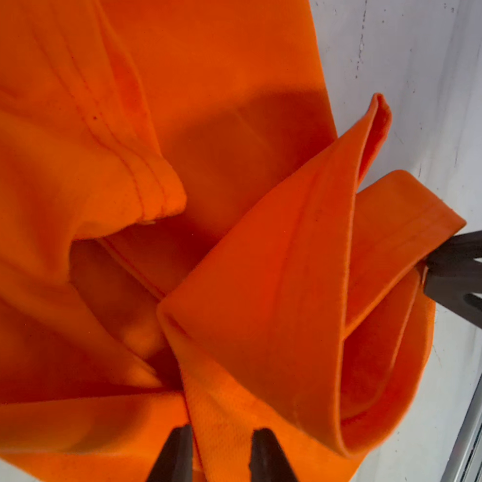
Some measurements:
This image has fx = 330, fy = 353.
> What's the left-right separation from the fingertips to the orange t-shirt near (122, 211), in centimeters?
Left by 3.0 centimeters.
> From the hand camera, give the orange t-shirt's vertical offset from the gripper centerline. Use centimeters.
Up by 5.8 centimeters.
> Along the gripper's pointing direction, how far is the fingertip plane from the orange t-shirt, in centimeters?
2.7 centimeters.
